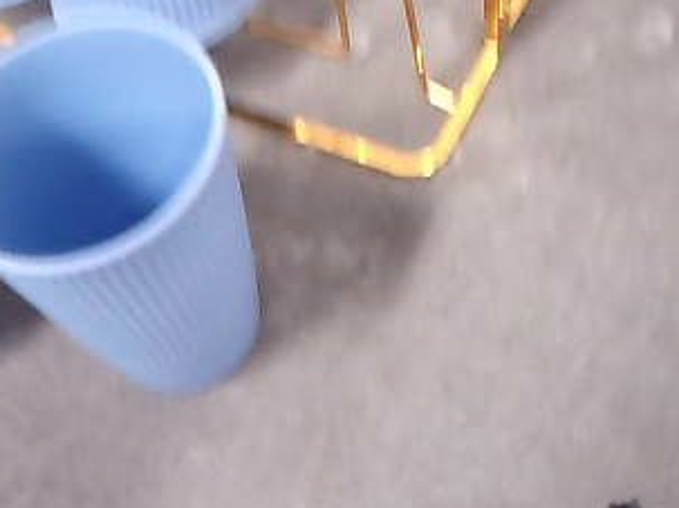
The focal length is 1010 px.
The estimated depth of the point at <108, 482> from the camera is 0.33 metres.
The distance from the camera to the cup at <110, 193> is 0.33 metres.
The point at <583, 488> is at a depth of 0.31 metres.
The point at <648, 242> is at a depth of 0.35 metres.
